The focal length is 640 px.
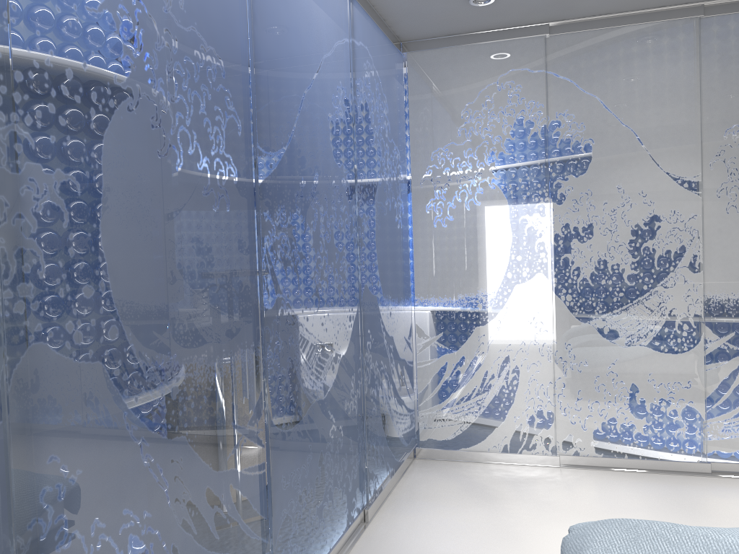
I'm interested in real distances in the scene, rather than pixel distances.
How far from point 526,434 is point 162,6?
3280mm

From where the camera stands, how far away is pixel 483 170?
4057 mm

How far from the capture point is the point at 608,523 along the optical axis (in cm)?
200

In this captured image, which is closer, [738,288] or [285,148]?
[285,148]

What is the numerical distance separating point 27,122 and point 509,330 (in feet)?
10.6

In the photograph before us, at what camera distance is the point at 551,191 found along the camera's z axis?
397 cm

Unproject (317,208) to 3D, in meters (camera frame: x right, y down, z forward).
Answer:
(-0.23, -0.29, 2.76)

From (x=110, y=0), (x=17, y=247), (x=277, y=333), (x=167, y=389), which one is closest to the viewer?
(x=17, y=247)

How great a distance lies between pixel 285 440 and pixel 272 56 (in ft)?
4.68

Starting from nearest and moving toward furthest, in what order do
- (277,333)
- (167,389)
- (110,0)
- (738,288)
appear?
(110,0), (167,389), (277,333), (738,288)

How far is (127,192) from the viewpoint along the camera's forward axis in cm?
160

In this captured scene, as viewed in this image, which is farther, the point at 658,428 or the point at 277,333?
the point at 658,428

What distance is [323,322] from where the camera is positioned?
110 inches

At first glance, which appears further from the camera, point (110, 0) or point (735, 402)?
point (735, 402)

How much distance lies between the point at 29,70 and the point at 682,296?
3585mm

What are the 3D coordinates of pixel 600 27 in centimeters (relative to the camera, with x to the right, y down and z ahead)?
(138, -150, 384)

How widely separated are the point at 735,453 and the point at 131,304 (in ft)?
11.9

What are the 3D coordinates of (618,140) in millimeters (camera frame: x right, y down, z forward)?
(1493, -821, 3842)

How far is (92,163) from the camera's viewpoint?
1479mm

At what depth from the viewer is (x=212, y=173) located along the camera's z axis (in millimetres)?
1986

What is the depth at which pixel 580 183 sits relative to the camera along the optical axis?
12.9 ft

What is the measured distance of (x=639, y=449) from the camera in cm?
389

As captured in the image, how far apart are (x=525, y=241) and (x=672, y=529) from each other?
2.30 meters
